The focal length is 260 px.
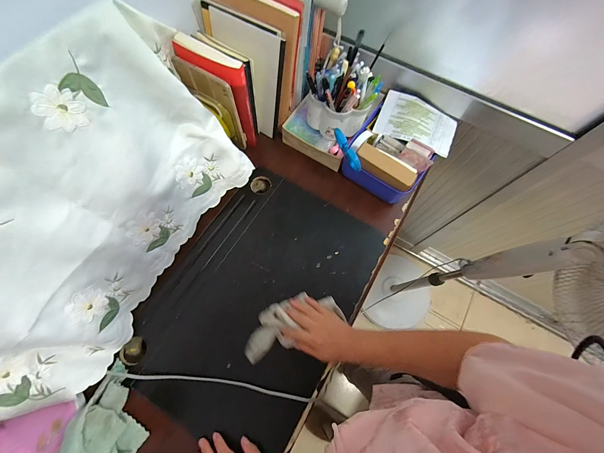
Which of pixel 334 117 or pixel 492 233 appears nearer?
pixel 334 117

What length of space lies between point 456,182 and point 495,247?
0.40 meters

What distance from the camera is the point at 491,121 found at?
632 millimetres

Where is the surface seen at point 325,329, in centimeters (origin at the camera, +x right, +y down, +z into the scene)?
(4.7, 20.3, 51.2)

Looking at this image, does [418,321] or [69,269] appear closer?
[69,269]

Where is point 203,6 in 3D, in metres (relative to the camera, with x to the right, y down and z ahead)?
(-0.200, -0.447, 0.529)

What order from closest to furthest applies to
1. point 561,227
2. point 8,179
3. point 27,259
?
point 8,179
point 27,259
point 561,227

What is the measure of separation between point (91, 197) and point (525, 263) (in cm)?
87.0

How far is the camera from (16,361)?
429 mm

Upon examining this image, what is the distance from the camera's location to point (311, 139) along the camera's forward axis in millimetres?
663

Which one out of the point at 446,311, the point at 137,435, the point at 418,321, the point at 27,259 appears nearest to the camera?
the point at 27,259

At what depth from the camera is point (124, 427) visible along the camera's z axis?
46.2 cm

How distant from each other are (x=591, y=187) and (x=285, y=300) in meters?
0.83

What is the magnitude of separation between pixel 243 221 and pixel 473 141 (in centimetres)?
65.1

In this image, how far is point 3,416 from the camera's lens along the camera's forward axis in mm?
422

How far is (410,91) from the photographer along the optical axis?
69.4 cm

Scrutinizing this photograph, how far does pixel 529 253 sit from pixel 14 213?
2.992 feet

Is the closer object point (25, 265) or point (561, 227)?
point (25, 265)

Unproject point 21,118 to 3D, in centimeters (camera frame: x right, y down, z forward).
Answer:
(-37.0, -14.2, 34.3)

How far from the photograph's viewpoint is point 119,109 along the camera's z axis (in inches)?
16.64

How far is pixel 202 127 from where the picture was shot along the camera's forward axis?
522 mm

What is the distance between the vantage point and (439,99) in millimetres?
657

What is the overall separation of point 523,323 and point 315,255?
1.39 metres
